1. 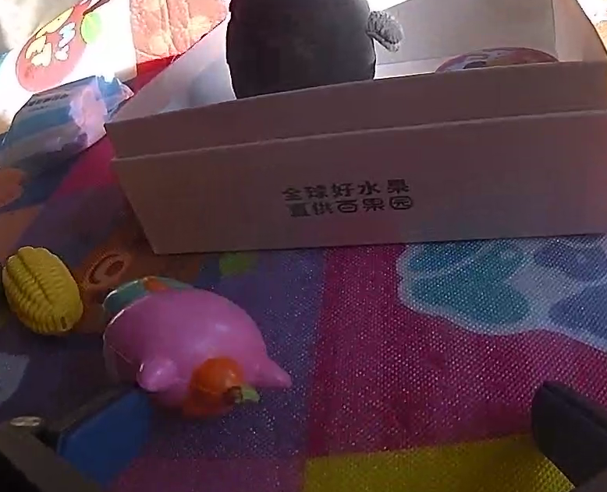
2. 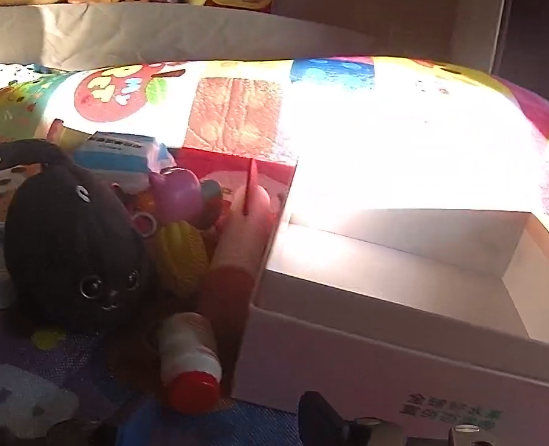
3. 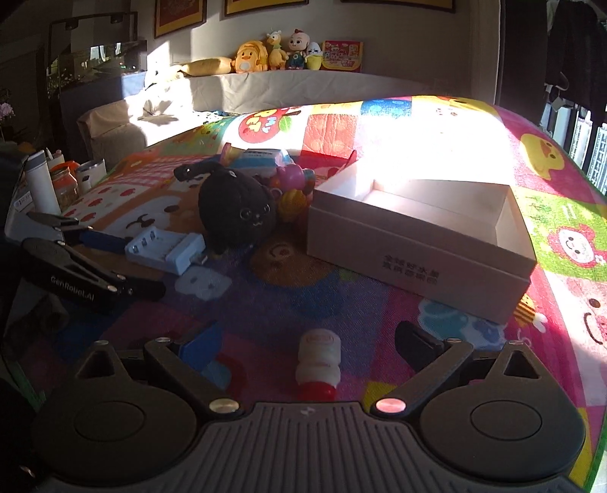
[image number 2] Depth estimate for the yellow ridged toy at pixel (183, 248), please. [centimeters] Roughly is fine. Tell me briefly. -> Roughly 26cm.
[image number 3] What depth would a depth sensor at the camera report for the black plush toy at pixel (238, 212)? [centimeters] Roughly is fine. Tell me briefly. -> 24cm or so.
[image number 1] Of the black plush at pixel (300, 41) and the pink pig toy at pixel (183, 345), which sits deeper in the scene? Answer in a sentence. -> The black plush lies farther out.
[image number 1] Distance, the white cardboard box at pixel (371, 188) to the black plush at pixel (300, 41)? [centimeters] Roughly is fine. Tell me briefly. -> Around 8cm.
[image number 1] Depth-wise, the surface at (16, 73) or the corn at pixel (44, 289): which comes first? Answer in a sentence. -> Pretty sure it's the corn at pixel (44, 289).
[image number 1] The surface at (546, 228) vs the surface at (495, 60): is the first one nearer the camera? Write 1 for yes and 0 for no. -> 1
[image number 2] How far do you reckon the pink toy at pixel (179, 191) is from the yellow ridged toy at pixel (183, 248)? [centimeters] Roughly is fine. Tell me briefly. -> Around 5cm.
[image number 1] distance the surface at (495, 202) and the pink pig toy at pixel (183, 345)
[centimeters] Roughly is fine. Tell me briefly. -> approx 12cm
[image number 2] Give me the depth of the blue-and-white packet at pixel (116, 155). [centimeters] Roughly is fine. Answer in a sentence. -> It's roughly 33cm from the lens.
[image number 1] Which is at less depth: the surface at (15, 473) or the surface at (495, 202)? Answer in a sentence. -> The surface at (15, 473) is closest.
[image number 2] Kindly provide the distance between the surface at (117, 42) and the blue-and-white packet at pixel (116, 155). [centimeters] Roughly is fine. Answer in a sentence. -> The distance is about 142cm.
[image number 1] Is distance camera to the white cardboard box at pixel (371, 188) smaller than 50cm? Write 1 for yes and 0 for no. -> 1
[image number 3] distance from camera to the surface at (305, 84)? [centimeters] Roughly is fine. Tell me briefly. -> Approximately 141cm.
